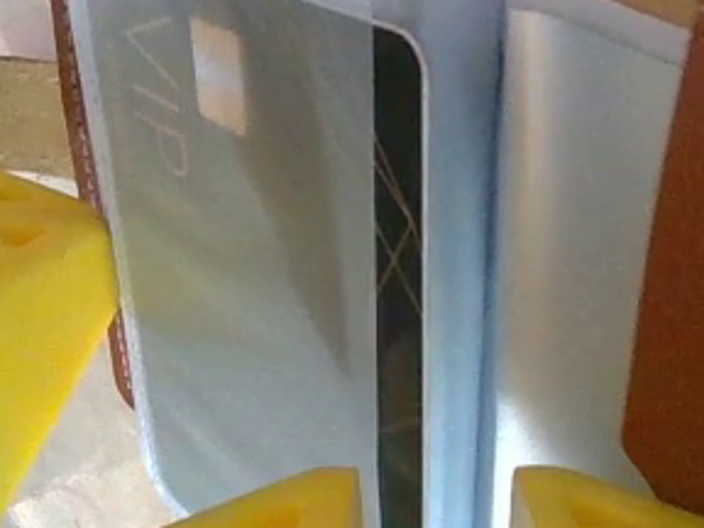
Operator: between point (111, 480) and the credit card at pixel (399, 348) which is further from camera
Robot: Point (111, 480)
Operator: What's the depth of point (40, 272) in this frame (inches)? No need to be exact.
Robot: 5 inches
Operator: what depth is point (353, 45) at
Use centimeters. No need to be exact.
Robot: 8 centimeters
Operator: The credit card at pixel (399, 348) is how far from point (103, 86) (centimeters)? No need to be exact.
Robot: 5 centimeters
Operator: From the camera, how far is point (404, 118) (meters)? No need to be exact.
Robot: 0.08 meters
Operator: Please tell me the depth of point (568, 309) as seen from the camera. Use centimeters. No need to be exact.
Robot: 9 centimeters
